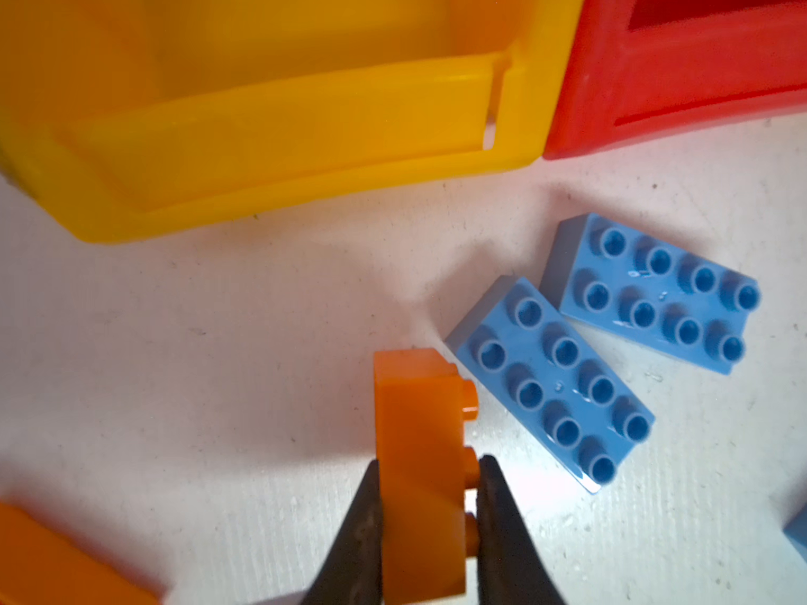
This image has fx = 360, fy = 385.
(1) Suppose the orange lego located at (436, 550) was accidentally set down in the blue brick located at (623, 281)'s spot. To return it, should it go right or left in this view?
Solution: left
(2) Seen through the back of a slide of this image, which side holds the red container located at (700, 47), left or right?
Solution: left
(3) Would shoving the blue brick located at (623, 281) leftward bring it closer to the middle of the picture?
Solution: yes
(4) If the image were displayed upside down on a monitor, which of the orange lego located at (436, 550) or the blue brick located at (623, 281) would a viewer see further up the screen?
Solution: the orange lego
